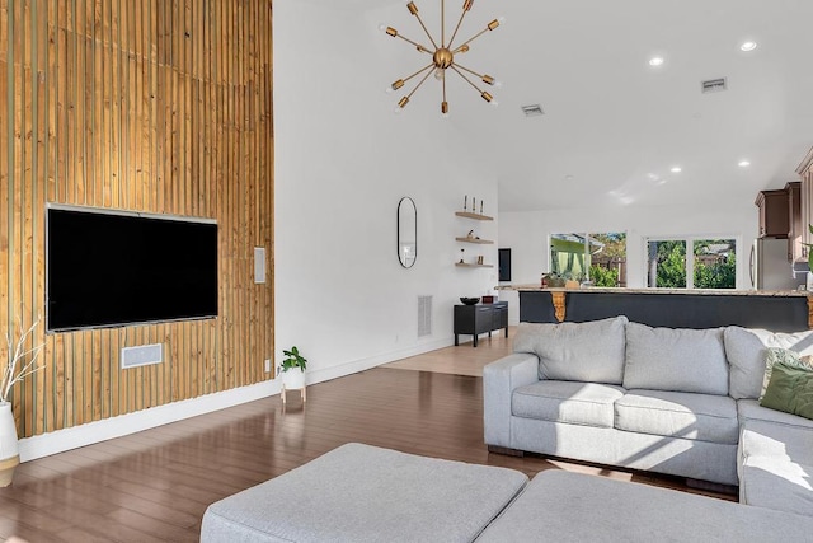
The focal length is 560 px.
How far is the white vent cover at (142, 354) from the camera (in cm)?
435.2
